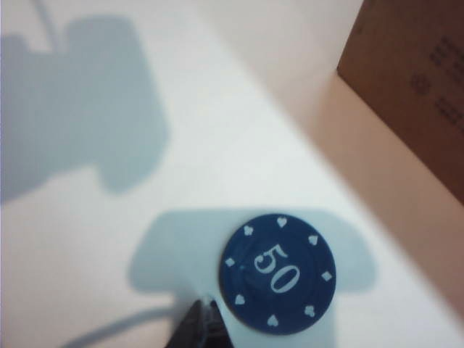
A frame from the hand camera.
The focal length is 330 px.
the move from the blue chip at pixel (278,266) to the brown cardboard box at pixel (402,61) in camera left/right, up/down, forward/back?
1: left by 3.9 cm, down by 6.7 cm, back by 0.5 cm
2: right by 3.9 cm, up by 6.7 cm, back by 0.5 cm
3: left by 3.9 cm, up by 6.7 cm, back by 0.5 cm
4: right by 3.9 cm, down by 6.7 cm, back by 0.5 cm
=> 2
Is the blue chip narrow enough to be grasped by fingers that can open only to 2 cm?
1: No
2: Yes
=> 1
